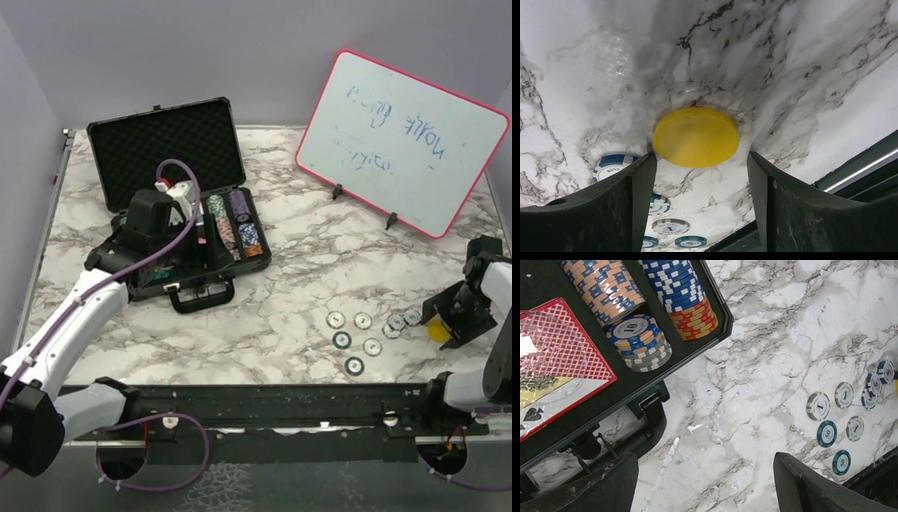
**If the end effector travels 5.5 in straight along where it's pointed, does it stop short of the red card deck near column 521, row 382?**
No.

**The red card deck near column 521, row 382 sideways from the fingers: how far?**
Left by 4.7 in.

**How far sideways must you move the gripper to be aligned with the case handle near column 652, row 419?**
Left by 2.1 in.

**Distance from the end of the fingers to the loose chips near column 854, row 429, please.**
Approx. 14.7 in.

